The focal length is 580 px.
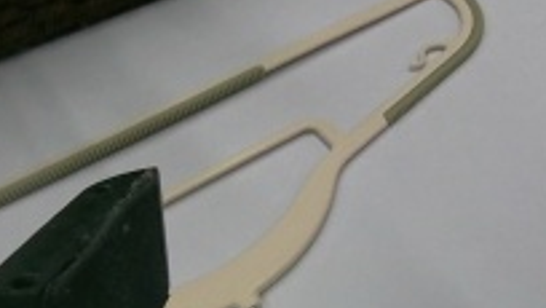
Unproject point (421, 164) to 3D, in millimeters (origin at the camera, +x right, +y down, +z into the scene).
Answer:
(66, 5, 250)

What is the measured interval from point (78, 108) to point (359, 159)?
157 millimetres

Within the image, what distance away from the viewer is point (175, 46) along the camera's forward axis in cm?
35.1

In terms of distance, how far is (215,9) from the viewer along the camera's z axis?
0.377 meters

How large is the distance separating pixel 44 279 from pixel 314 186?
0.186 metres

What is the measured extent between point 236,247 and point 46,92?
0.546ft

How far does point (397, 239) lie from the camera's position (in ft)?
0.736

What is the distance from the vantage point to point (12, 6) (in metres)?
0.353

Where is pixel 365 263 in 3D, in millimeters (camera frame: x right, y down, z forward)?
(36, 42, 219)

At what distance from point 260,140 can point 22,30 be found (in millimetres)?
178

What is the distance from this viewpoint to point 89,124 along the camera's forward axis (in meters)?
0.311

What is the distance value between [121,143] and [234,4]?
133 millimetres

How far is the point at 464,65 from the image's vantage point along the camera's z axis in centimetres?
29.5

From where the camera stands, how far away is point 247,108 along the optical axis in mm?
299

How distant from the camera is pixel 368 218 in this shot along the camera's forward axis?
23.4cm

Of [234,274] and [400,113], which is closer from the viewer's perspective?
[234,274]

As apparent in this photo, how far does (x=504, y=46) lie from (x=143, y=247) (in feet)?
0.860

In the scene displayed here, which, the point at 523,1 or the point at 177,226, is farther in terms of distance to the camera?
the point at 523,1

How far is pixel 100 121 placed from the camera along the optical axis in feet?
1.023

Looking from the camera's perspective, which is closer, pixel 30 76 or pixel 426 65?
pixel 426 65

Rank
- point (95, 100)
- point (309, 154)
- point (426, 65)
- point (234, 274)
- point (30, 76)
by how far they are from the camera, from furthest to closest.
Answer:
point (30, 76) > point (95, 100) > point (426, 65) > point (309, 154) > point (234, 274)

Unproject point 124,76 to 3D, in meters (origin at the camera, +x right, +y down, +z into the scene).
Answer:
(-0.082, -0.044, 0.338)

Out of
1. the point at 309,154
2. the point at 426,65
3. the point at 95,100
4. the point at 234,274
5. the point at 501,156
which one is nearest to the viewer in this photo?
the point at 234,274
